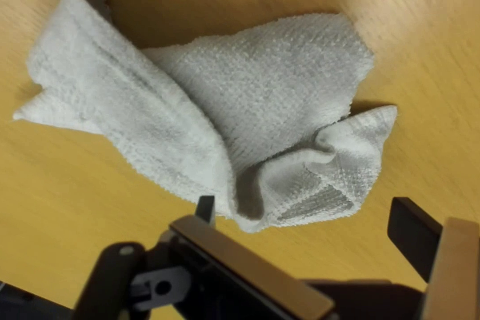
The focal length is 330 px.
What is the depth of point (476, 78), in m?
0.23
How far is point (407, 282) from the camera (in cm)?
39.9
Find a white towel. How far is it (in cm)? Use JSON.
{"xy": [217, 109], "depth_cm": 19.6}
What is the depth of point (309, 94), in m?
0.20
